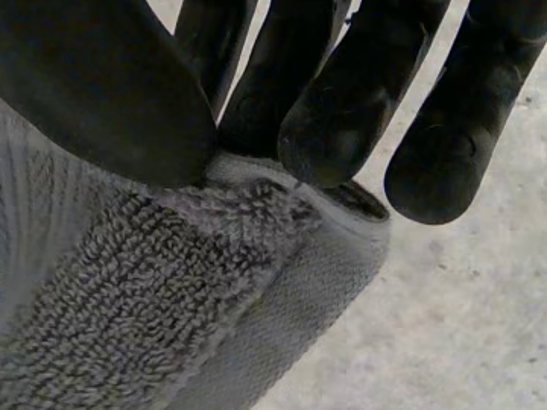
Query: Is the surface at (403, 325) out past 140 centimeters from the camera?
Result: No
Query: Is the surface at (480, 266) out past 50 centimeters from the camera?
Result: Yes
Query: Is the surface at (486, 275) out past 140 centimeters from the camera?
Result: No
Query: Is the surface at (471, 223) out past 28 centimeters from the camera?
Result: Yes
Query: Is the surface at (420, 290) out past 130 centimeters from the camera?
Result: No
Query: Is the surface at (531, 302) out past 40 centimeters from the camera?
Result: Yes
